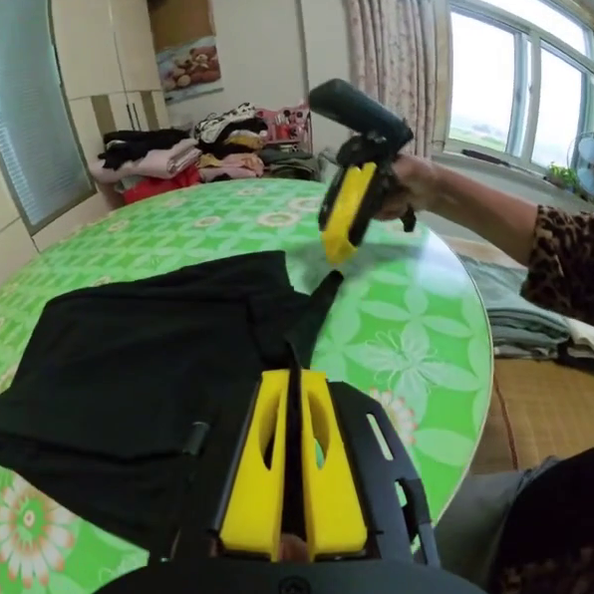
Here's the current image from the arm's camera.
- At what distance from the camera does the spot at (263, 264) appear? No need to be exact. Reply in plain English.
- Estimated at 16 in.
- At what distance from the camera does the spot at (182, 154) appear? No need to be exact. Reply in plain English.
- Estimated at 61 in.
- At what distance from the camera does the spot at (518, 395) appear? No need to be exact. Reply in plain English.
- Estimated at 26 in.
- At what distance from the camera does the spot at (153, 282) appear? No need to be exact. Reply in plain English.
- Estimated at 15 in.
